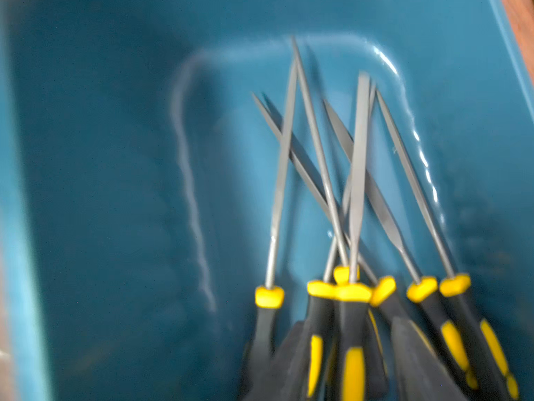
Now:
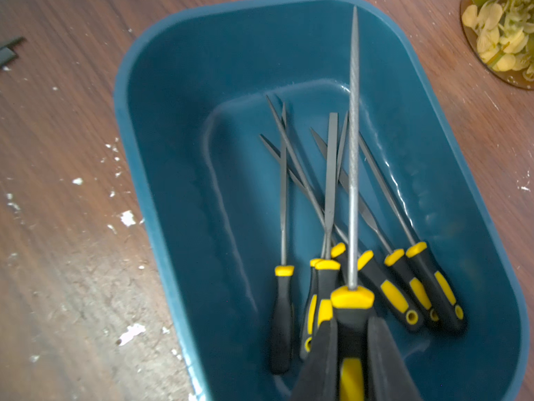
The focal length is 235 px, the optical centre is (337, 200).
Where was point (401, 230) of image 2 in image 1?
[435, 253]
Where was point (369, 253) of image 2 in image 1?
[390, 281]
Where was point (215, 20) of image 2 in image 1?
out of view
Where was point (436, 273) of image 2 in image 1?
[482, 322]
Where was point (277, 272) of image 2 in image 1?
[259, 298]
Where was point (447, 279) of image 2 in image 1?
[497, 335]
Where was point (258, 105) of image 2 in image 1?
[257, 59]
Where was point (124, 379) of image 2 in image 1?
out of view
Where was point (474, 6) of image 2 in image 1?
out of view
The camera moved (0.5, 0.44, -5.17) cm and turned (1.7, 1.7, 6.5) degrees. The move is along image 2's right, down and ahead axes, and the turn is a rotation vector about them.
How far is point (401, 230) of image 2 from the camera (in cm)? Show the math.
Same point in image 1: (435, 253)
Lens distortion: small
With the camera's turn undone = (435, 253) rotated by (-1.7, -1.7, -6.5) degrees = (433, 249)
Parallax in x = 433 − 401 = 32 px
Pixels from centre = 433 − 337 = 96 px
Depth = (focal length × move right − pixels from centre × move ahead) / parallax = (235 × 0.5 − 96 × (-5.17)) / 32 = (117.5 − (-496.32)) / 32 = 613.82 / 32 = 19.2 cm
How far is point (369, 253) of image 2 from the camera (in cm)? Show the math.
Same point in image 1: (390, 281)
Lens distortion: small, but non-square pixels can throw off triangulation
Depth by eye ≈ 16.9 cm
